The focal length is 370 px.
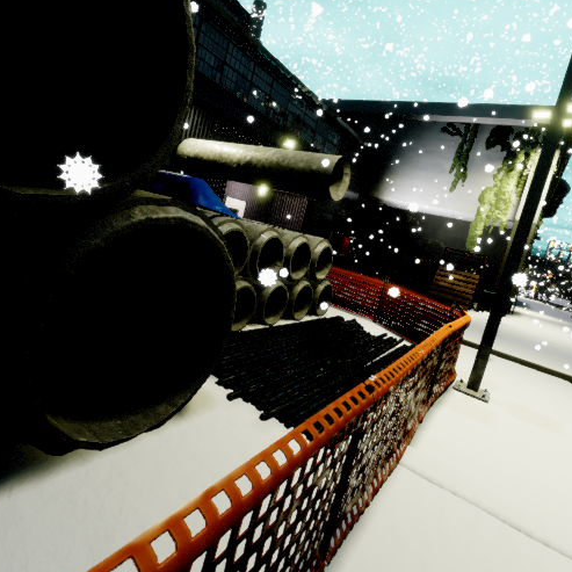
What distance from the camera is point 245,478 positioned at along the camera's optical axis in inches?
116

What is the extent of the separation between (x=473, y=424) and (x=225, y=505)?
3829 millimetres

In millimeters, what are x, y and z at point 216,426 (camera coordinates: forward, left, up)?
(3501, 647, -1285)

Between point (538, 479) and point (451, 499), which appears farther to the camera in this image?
point (538, 479)

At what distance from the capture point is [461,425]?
496cm

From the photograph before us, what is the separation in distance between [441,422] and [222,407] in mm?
2865

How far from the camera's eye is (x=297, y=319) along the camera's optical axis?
8.14 meters

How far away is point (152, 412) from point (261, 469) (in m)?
1.09

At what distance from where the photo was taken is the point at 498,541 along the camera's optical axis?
9.13 feet

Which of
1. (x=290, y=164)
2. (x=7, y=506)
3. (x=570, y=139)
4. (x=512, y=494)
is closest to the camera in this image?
(x=7, y=506)

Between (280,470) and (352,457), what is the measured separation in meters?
0.91

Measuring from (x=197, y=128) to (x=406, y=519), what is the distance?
11.5 meters

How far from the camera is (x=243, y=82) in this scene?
1261 centimetres

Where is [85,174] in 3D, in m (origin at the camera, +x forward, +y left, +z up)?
(1.84, 1.02, 0.57)

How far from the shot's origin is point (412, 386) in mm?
3358

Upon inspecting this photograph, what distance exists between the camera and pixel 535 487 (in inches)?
154

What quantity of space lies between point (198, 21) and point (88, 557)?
1261 cm

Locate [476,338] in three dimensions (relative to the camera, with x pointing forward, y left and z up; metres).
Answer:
(10.74, -5.39, -1.44)

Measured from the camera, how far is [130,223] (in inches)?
95.4

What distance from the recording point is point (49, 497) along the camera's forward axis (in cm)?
232

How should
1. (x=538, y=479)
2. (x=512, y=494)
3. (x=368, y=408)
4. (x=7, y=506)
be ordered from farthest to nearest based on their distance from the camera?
(x=538, y=479) → (x=512, y=494) → (x=7, y=506) → (x=368, y=408)

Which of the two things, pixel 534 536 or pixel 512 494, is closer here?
pixel 534 536

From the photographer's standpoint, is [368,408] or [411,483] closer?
[368,408]
